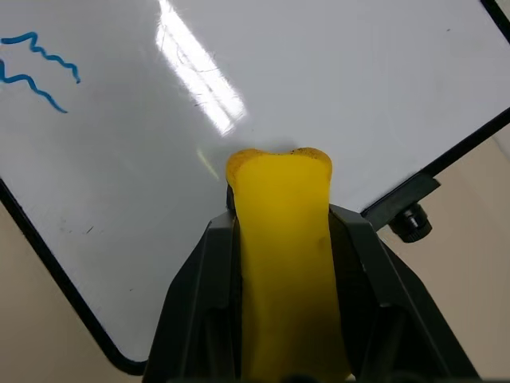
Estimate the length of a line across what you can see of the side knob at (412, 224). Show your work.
Real size ≈ 1.3 cm
Endpoints: (397, 235), (426, 214)
Size in pixels = √((426 − 397)² + (235 − 214)²) = 36 px
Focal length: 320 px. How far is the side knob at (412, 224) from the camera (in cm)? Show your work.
Distance = focal length × real size ÷ size in pixels = 320 × 1.3 ÷ 36 = 11.6 cm
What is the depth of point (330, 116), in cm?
11.5
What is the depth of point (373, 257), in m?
0.069
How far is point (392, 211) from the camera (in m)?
0.115
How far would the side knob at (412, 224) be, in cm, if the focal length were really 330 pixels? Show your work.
Distance = focal length × real size ÷ size in pixels = 330 × 1.3 ÷ 36 = 11.9 cm
